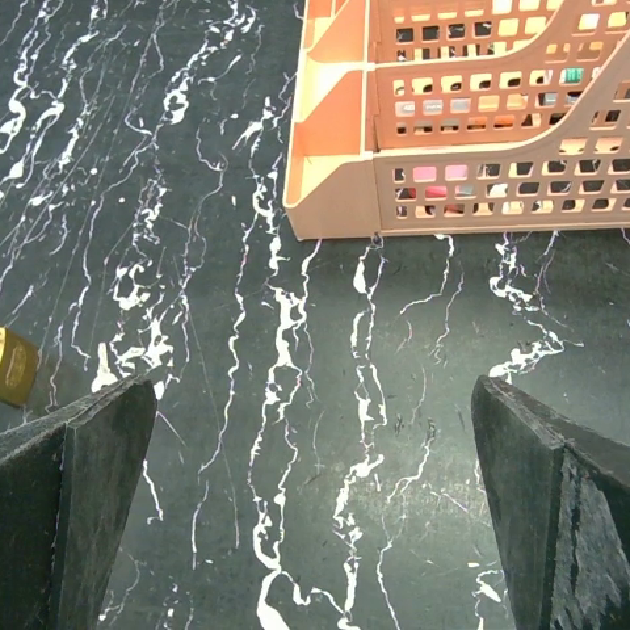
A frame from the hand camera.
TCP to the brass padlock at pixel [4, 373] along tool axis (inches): 6
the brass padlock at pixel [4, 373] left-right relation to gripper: left
